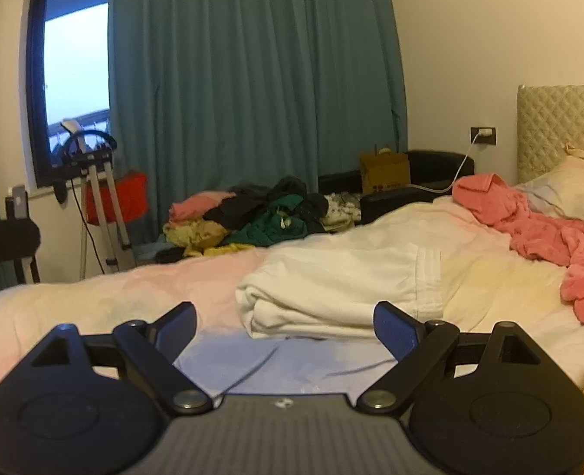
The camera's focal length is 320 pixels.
> Measure point [469, 11] to the brown bag @ [385, 173], straight line.
(1) 3.05 meters
(2) 1.05 meters
(3) 1.78 meters
2
> Measure the tripod @ [100, 203] to point [161, 28], straight line.
(1) 0.47 meters
(2) 0.72 meters
(3) 1.67 meters
(4) 1.10 meters
4
> Measure point [443, 163] to point [239, 173], straight line.
(1) 2.28 meters
(2) 0.58 meters
(3) 1.15 meters
(4) 4.52 meters
3
